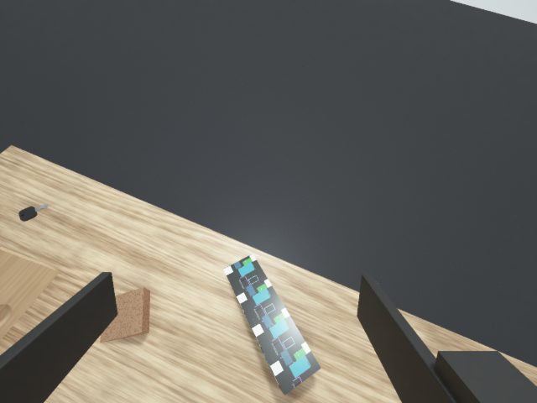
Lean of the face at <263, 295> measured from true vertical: 77°
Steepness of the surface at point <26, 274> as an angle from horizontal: 90°
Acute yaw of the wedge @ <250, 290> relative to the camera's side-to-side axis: 61°
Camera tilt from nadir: 29°
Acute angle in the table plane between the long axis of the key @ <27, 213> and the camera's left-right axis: 36°
